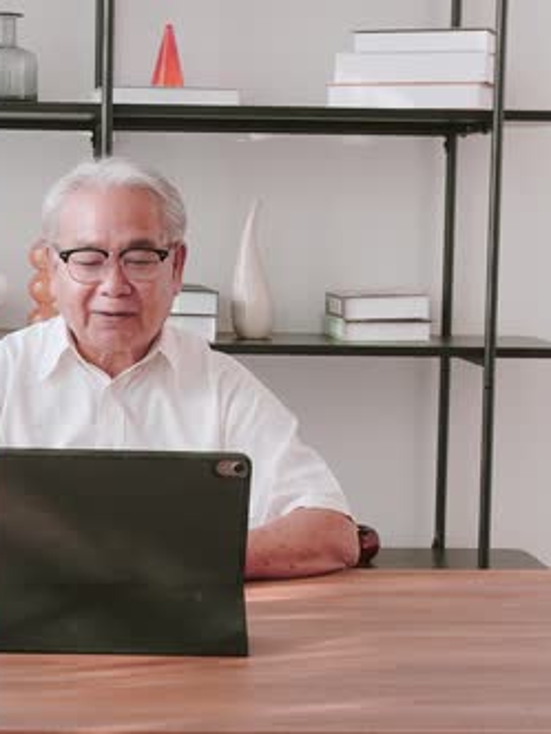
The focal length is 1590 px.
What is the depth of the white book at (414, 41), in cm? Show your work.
Opposite edges: (352, 39), (494, 39)
True span ≈ 27.5 cm
Apparent span = 494 - 352 = 142 px
Distance from the camera = focal length · true span / apparent span = 1590 · 27.5 / 142 = 307.9 cm
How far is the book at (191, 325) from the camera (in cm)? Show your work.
Opposite edges: (168, 321), (218, 325)
True span ≈ 9.8 cm
Apparent span = √((218 - 168)² + (325 - 321)²) = 50 px
Distance from the camera = focal length · true span / apparent span = 1590 · 9.8 / 50 = 311.6 cm
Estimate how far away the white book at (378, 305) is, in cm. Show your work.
Opposite edges: (324, 305), (431, 307)
True span ≈ 21.2 cm
Apparent span = √((431 - 324)² + (307 - 305)²) = 107 px
Distance from the camera = focal length · true span / apparent span = 1590 · 21.2 / 107 = 315.0 cm
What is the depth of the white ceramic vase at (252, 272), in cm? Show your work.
Opposite edges: (252, 201), (260, 339)
True span ≈ 27.9 cm
Apparent span = √((260 - 252)² + (339 - 201)²) = 138 px
Distance from the camera = focal length · true span / apparent span = 1590 · 27.9 / 138 = 321.5 cm
